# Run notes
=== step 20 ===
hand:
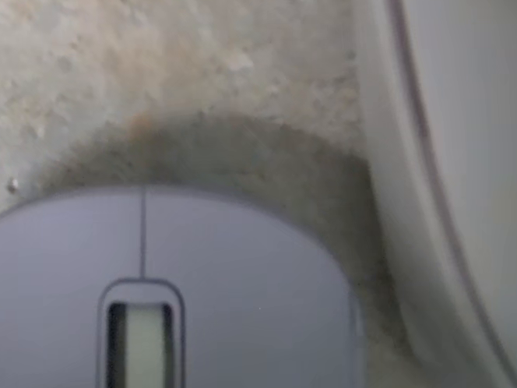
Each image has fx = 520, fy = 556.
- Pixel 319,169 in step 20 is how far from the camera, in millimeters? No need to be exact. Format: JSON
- {"estimate_mm": 89}
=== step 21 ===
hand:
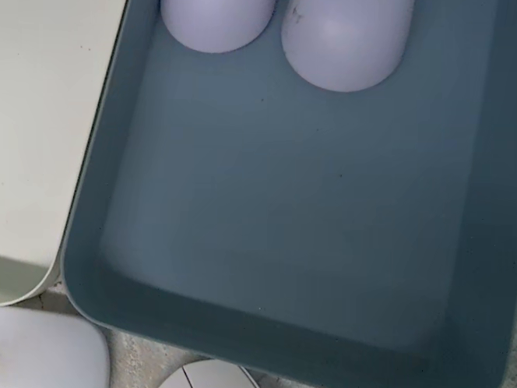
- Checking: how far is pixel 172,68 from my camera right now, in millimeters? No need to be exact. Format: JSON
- {"estimate_mm": 296}
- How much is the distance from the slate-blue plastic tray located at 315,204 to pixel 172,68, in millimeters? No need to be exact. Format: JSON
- {"estimate_mm": 102}
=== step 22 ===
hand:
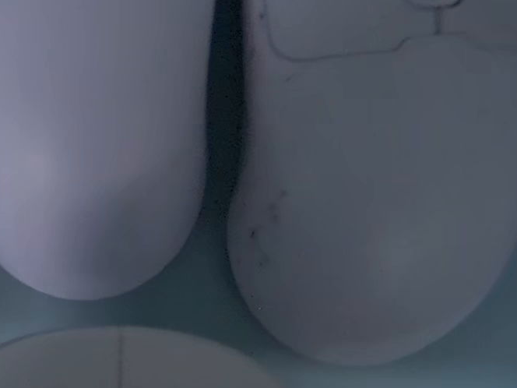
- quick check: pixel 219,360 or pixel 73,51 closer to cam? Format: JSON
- {"estimate": "pixel 219,360"}
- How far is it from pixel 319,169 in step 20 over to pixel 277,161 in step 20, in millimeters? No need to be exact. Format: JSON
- {"estimate_mm": 7}
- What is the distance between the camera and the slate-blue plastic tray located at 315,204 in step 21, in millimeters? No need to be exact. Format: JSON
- {"estimate_mm": 290}
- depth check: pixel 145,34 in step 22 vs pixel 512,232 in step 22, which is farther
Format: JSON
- {"estimate": "pixel 512,232 in step 22"}
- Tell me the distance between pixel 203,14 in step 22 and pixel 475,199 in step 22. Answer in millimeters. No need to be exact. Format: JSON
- {"estimate_mm": 64}
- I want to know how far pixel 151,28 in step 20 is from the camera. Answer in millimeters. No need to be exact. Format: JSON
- {"estimate_mm": 77}
